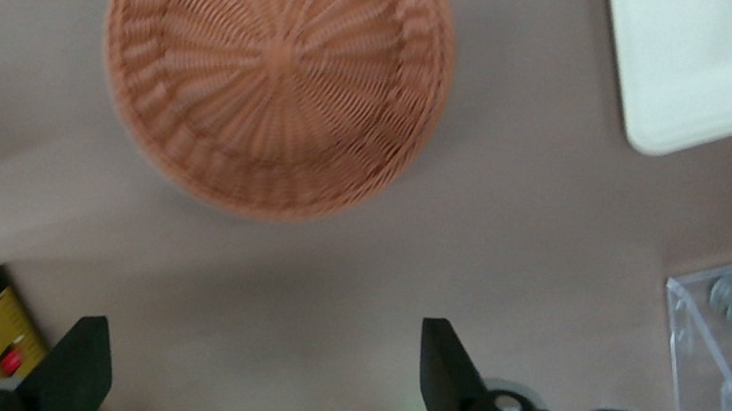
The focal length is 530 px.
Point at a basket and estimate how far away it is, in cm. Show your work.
Position in the image: (280, 41)
Edge pixels: (107, 32), (453, 56)
Span in pixels = √((453 − 107)² + (56 − 32)²) = 347 px
Actual span ≈ 28.9 cm
Depth = focal length × actual span / span in pixels = 530 × 28.9 / 347 = 44.1 cm
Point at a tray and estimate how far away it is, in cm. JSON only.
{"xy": [674, 15], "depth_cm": 47.6}
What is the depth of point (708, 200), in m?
0.54
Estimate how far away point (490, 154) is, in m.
0.53
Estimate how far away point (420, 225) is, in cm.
55.4
